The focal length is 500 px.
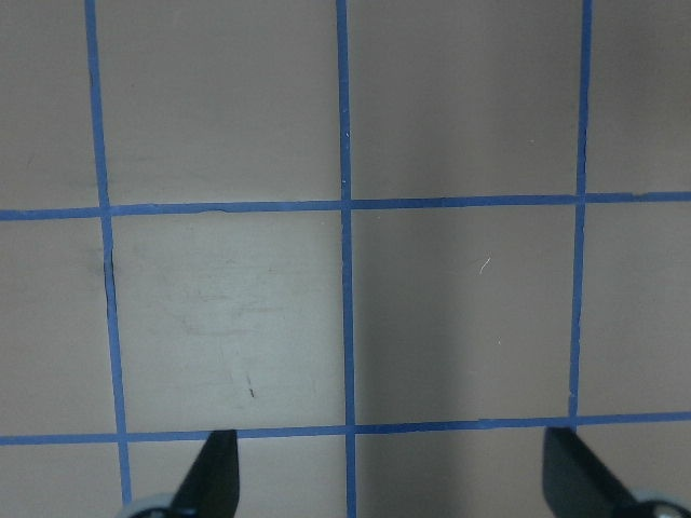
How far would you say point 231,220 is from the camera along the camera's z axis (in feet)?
1.655

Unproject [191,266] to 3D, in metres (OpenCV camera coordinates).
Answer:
(-0.161, 0.008, 0.508)

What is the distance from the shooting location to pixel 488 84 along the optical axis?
49.7 centimetres

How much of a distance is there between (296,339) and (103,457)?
0.241 metres

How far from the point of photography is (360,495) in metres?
0.542

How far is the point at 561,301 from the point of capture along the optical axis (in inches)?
20.64

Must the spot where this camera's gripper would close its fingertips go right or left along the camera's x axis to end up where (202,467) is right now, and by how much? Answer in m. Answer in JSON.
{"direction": "left", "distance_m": 0.048}

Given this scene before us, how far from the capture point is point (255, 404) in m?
0.527

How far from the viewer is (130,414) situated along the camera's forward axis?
52.4cm

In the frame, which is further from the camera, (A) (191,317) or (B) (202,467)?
(A) (191,317)

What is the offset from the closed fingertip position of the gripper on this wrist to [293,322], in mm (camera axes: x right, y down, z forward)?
(-71, 8, 358)

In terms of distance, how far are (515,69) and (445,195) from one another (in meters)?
0.142

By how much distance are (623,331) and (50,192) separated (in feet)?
1.992

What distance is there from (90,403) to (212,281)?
0.183 metres

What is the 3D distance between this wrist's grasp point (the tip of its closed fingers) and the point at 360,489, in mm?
427

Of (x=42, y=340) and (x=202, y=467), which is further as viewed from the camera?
(x=42, y=340)

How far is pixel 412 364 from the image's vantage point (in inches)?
20.76

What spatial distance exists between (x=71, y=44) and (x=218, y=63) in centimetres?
14.2

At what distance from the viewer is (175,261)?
0.507 m

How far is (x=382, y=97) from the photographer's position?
0.495m

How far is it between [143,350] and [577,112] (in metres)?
0.505

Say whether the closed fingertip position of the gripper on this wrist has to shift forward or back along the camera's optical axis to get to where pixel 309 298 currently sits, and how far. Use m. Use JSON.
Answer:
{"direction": "forward", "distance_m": 0.355}

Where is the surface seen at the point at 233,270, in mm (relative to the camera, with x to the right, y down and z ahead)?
(-119, 13, 510)

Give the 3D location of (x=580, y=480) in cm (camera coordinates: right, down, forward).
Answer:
(5.6, 5.5, 12.2)

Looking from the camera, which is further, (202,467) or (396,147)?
(396,147)
